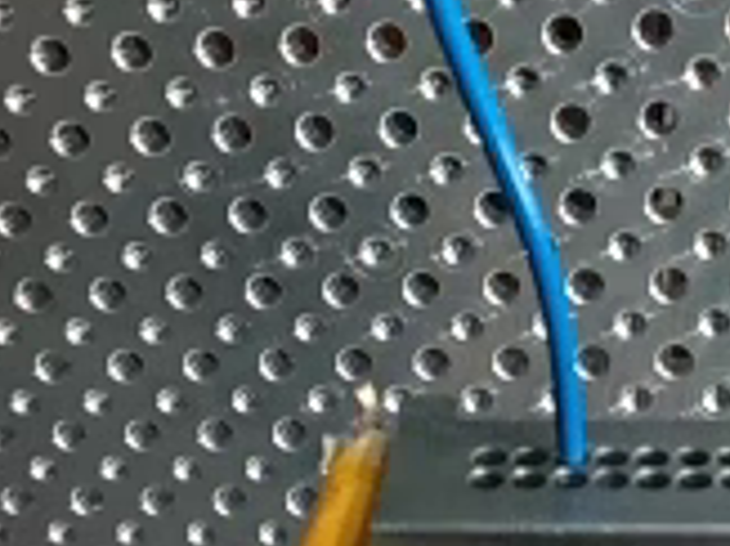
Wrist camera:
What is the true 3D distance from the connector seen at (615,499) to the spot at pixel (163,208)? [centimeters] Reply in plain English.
The segment joining the connector seen at (615,499) and the spot at pixel (163,208) has a length of 23.9 centimeters.
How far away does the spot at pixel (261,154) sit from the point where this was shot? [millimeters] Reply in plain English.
Seen from the camera, the spot at pixel (261,154) lies at a depth of 324 millimeters.
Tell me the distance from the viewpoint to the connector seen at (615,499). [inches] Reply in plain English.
The depth of the connector seen at (615,499) is 4.5 inches.
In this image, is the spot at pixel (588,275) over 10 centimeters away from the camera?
yep
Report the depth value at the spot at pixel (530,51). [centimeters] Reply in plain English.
Measured from the camera, the spot at pixel (530,51) is 29.6 centimeters away.
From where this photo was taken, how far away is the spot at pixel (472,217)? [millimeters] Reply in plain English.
Seen from the camera, the spot at pixel (472,217) lies at a depth of 316 millimeters.
